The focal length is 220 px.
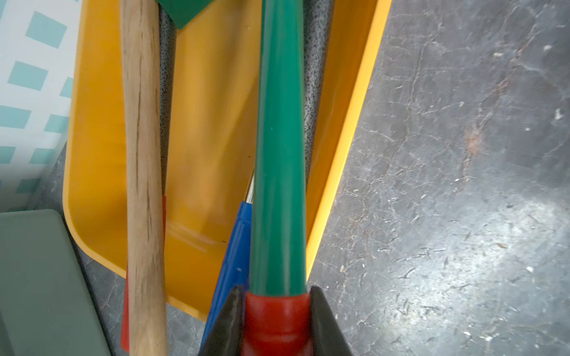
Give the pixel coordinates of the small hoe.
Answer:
(280, 140)

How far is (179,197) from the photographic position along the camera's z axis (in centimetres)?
25.0

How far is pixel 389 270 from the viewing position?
0.686 ft

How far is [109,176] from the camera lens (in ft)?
0.756

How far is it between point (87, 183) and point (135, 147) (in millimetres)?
132

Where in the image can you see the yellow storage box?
(207, 130)

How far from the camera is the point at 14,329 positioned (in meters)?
0.219

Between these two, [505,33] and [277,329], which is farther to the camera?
[505,33]

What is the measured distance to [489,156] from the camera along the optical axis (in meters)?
0.187

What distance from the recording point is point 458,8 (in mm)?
186

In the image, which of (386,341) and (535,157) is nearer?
(535,157)

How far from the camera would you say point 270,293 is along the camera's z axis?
7.4 cm

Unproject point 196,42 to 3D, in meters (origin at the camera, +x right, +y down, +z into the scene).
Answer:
(-0.095, -0.136, 0.233)

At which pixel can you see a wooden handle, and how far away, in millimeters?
(144, 157), 136 millimeters

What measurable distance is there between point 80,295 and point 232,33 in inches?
14.58

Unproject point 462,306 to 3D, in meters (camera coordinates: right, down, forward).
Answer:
(0.153, 0.104, 0.197)

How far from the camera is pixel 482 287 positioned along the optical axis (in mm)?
193

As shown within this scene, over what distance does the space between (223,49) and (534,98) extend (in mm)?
268

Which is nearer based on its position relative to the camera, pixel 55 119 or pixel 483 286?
pixel 483 286

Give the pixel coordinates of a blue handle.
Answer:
[237, 247]
